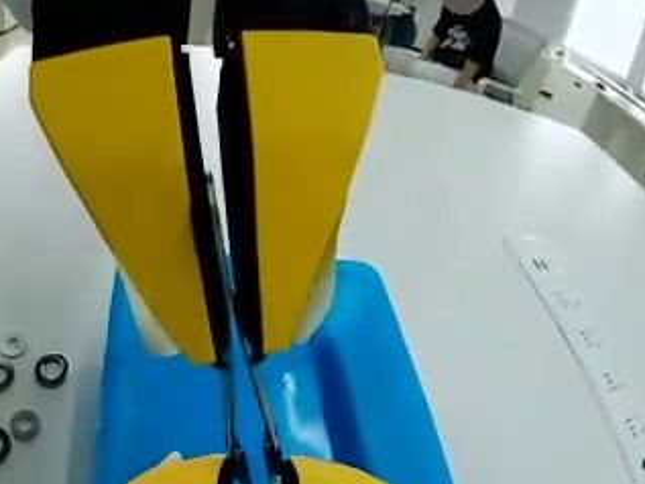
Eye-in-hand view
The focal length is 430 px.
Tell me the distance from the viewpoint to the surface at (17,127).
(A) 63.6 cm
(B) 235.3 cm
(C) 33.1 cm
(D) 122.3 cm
C
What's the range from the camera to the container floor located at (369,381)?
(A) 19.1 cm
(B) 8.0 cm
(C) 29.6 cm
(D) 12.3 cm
A
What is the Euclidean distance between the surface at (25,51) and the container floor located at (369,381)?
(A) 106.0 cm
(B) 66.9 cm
B
